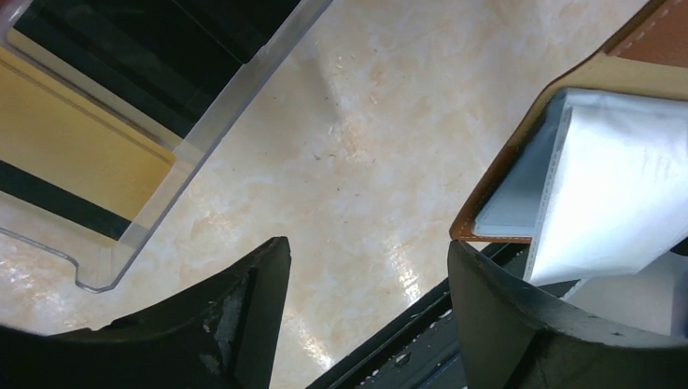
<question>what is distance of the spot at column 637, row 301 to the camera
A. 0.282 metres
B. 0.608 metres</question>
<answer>B</answer>
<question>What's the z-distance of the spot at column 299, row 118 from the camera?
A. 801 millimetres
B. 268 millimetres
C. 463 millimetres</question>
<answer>B</answer>
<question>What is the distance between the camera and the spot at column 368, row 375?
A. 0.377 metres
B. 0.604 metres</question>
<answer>A</answer>
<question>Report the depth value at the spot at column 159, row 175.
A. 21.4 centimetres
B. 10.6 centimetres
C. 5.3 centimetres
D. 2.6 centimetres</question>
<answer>A</answer>
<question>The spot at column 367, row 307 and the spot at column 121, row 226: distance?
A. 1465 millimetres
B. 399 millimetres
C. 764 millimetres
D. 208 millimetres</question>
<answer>D</answer>
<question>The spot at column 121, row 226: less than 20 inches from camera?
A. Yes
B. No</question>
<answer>A</answer>
